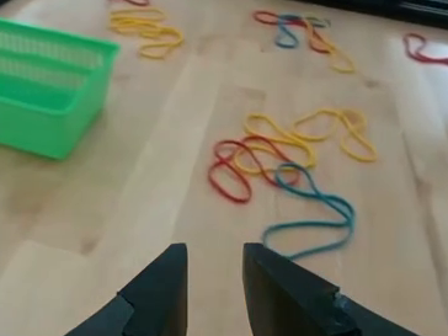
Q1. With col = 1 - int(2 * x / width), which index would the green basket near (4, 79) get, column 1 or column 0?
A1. column 1

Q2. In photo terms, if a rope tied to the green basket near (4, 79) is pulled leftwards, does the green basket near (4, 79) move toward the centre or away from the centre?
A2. away from the centre

